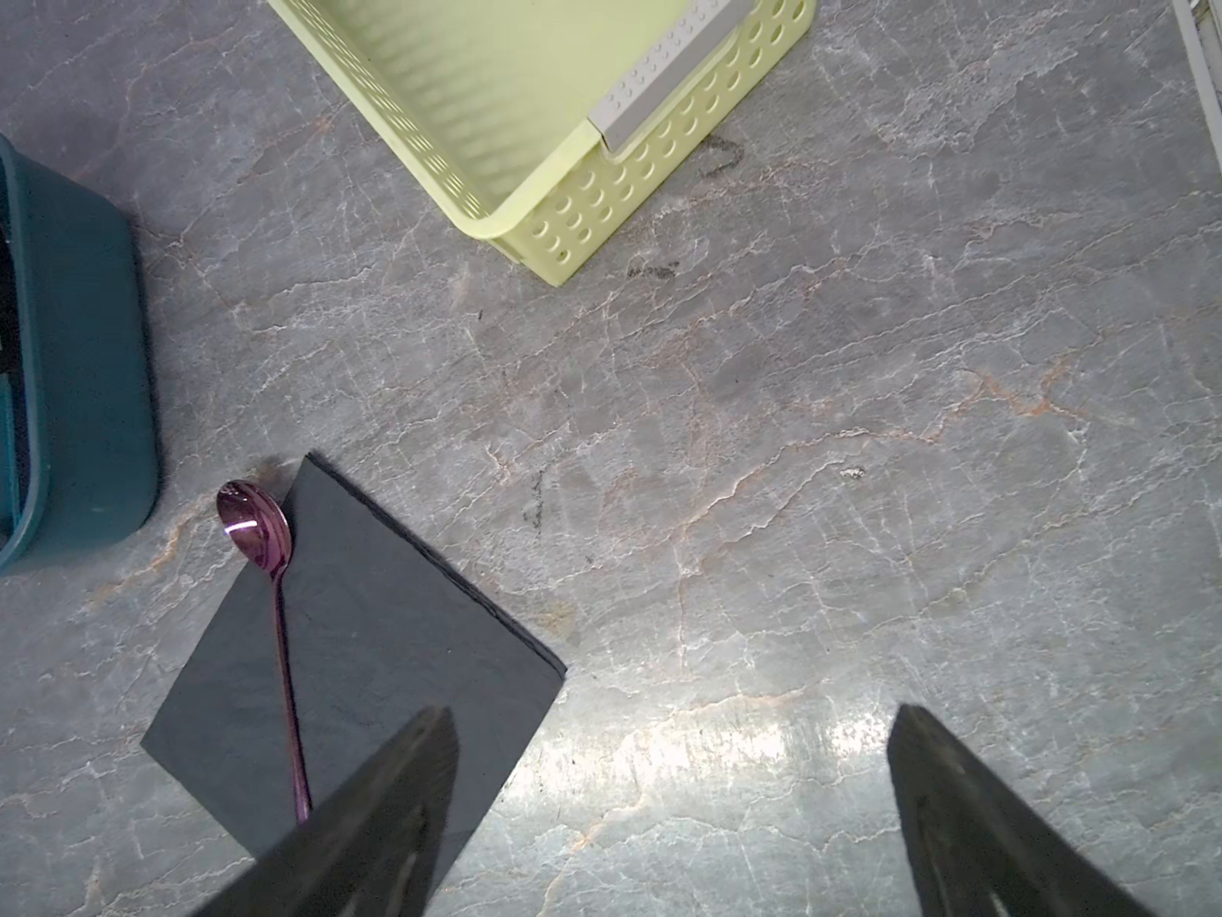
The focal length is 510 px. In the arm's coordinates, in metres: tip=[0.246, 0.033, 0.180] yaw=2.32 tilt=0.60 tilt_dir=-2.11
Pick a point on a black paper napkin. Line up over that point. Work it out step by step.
Black paper napkin: at (373, 635)
Spot straight below the gripper: (727, 584)
Error right in the image ≈ -0.200 m
Error up in the image ≈ -0.032 m
Image right, in the arm's axes = (cos(yaw), sin(yaw)) = (cos(2.32), sin(2.32)) = (-0.681, 0.732)
Image up, in the arm's axes = (-sin(yaw), cos(yaw)) = (-0.732, -0.681)
Move = error right * image right + error up * image up = -0.200 * (-0.681, 0.732) + (-0.032) * (-0.732, -0.681) = (0.160, -0.125) m
Target = tip + move = (0.246, 0.033) + (0.160, -0.125) = (0.406, -0.092) m
Distance to move = sqrt(0.160^2 + (-0.125)^2) = 0.203 m
Already lined up (within 0.02 m)? 0.203 >= 0.02, so no
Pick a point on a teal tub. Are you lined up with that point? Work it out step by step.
Teal tub: at (88, 380)
Spot straight below the gripper: (727, 584)
Error right in the image ≈ -0.362 m
Error up in the image ≈ 0.103 m
Image right, in the arm's axes = (cos(yaw), sin(yaw)) = (cos(2.32), sin(2.32)) = (-0.681, 0.732)
Image up, in the arm's axes = (-sin(yaw), cos(yaw)) = (-0.732, -0.681)
Move = error right * image right + error up * image up = -0.362 * (-0.681, 0.732) + 0.103 * (-0.732, -0.681) = (0.171, -0.335) m
Target = tip + move = (0.246, 0.033) + (0.171, -0.335) = (0.417, -0.302) m
Distance to move = sqrt(0.171^2 + (-0.335)^2) = 0.376 m
Lined up (within 0.02 m)? 0.376 >= 0.02, so no
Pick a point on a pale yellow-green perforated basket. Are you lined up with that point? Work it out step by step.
Pale yellow-green perforated basket: at (589, 207)
Spot straight below the gripper: (727, 584)
Error right in the image ≈ -0.061 m
Error up in the image ≈ 0.170 m
Image right, in the arm's axes = (cos(yaw), sin(yaw)) = (cos(2.32), sin(2.32)) = (-0.681, 0.732)
Image up, in the arm's axes = (-sin(yaw), cos(yaw)) = (-0.732, -0.681)
Move = error right * image right + error up * image up = -0.061 * (-0.681, 0.732) + 0.170 * (-0.732, -0.681) = (-0.083, -0.160) m
Target = tip + move = (0.246, 0.033) + (-0.083, -0.160) = (0.163, -0.127) m
Distance to move = sqrt((-0.083)^2 + (-0.160)^2) = 0.180 m
Lined up (within 0.02 m)? 0.180 >= 0.02, so no
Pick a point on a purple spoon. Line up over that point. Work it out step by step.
Purple spoon: at (283, 627)
Spot straight below the gripper: (727, 584)
Error right in the image ≈ -0.261 m
Error up in the image ≈ -0.030 m
Image right, in the arm's axes = (cos(yaw), sin(yaw)) = (cos(2.32), sin(2.32)) = (-0.681, 0.732)
Image up, in the arm's axes = (-sin(yaw), cos(yaw)) = (-0.732, -0.681)
Move = error right * image right + error up * image up = -0.261 * (-0.681, 0.732) + (-0.030) * (-0.732, -0.681) = (0.200, -0.171) m
Target = tip + move = (0.246, 0.033) + (0.200, -0.171) = (0.446, -0.138) m
Distance to move = sqrt(0.200^2 + (-0.171)^2) = 0.263 m
Already lined up (within 0.02 m)? 0.263 >= 0.02, so no
